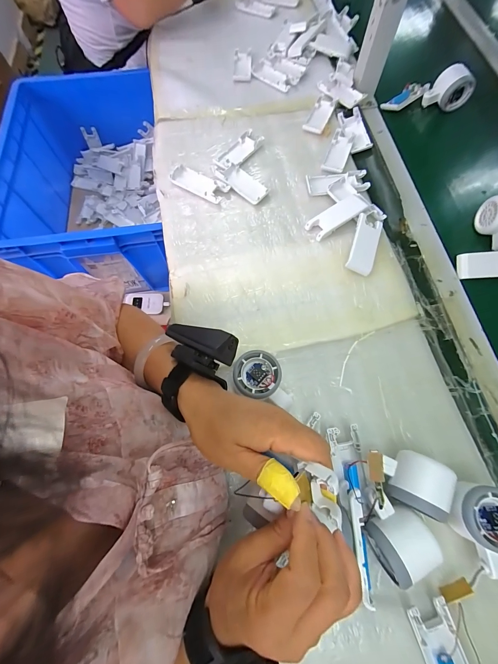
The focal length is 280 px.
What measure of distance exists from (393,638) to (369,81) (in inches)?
33.97

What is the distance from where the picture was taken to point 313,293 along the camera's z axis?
0.416m

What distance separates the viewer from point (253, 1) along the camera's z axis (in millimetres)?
700

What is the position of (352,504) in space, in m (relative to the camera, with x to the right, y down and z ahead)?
(0.107, 0.178, 0.285)

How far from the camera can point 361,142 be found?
1.705 ft

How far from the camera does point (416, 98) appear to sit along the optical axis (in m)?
0.575

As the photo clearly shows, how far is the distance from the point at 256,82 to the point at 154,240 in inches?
16.36

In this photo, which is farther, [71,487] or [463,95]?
[463,95]

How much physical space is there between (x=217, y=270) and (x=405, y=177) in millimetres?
388

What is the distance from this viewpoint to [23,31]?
0.799 metres

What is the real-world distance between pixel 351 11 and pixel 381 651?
43.93 inches

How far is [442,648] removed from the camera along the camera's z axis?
27.3cm

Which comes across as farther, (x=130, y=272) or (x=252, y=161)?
(x=130, y=272)

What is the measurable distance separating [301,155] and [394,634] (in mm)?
683

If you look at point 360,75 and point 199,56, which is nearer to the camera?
point 360,75

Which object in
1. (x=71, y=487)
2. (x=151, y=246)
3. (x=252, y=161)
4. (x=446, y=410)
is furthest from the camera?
(x=151, y=246)

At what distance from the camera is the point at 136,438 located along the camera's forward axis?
0.236 m

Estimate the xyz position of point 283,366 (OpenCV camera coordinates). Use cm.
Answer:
(4.9, 4.9, 38.9)

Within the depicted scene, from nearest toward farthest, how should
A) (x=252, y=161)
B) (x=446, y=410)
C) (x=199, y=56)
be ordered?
(x=446, y=410), (x=252, y=161), (x=199, y=56)

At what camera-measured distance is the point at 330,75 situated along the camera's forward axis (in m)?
0.584

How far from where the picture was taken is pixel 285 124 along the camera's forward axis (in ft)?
1.821

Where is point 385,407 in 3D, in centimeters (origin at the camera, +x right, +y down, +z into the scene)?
(18.1, 10.0, 36.6)

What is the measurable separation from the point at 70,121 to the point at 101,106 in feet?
0.335
